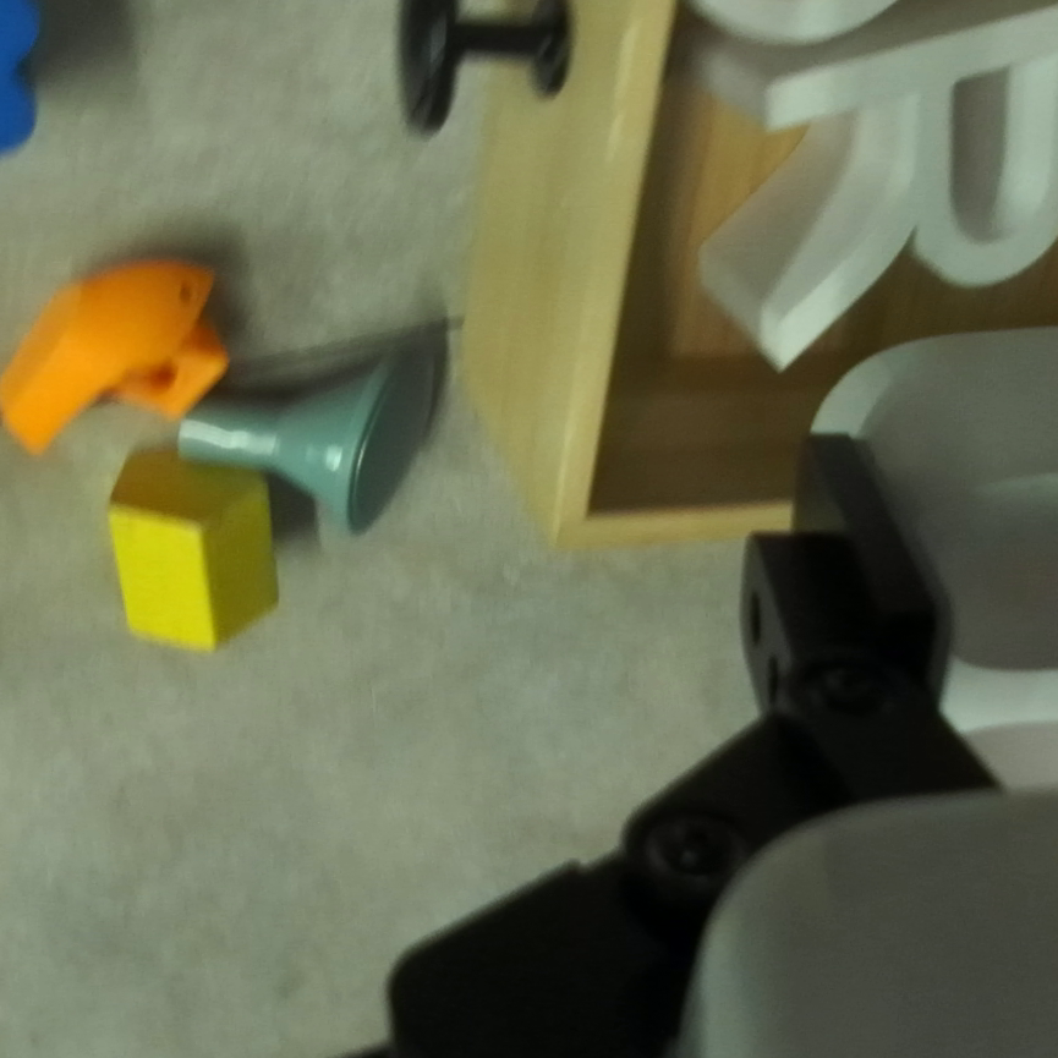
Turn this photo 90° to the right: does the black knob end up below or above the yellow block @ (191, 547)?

below

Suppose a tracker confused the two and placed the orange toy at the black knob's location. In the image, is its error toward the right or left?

right

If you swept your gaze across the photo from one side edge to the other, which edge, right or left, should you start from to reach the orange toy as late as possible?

right

